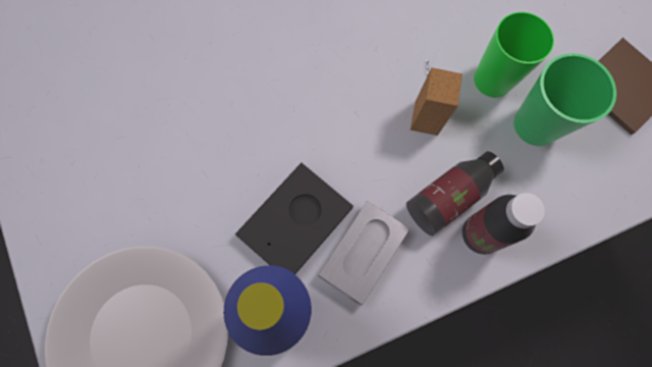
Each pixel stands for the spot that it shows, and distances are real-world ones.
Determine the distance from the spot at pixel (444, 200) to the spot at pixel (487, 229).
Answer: 5.7 cm
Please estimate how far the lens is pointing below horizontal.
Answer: 74 deg
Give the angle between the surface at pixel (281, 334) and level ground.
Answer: 64 deg
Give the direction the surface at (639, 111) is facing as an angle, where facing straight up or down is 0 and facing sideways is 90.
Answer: 0 deg
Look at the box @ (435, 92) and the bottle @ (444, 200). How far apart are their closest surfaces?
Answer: 4.4 cm
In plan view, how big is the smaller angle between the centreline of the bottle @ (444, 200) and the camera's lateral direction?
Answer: 37 deg
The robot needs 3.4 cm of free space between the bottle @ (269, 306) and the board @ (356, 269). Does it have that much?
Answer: no
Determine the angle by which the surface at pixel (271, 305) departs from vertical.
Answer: 90 deg
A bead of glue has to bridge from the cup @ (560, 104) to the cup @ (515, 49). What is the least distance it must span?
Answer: 0.6 cm
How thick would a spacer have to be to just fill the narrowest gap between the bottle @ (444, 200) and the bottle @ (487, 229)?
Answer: 0.8 cm
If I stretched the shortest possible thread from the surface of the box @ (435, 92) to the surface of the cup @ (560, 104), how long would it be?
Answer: 7.8 cm
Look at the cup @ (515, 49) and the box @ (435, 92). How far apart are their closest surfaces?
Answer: 4.6 cm
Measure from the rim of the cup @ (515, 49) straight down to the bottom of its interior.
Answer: 8.8 cm
